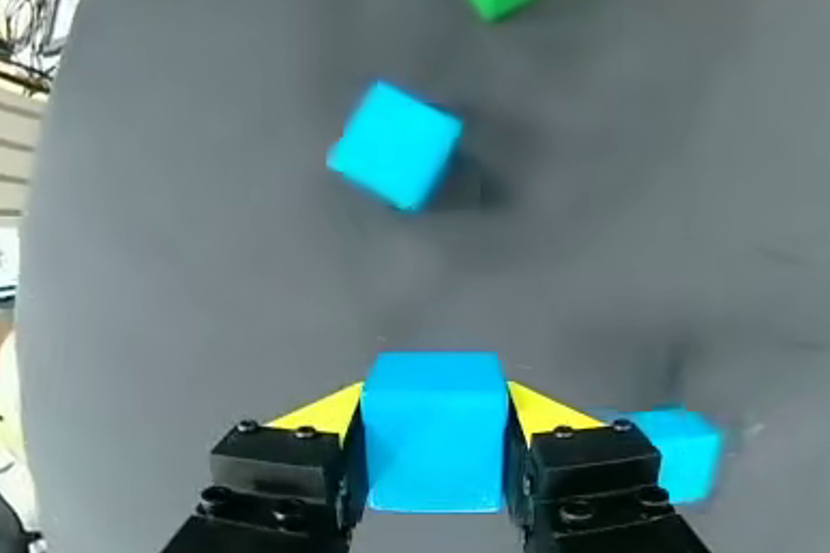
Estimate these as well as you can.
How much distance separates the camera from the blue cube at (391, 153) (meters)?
0.135 meters

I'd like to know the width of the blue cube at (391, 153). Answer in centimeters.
3.3 centimeters

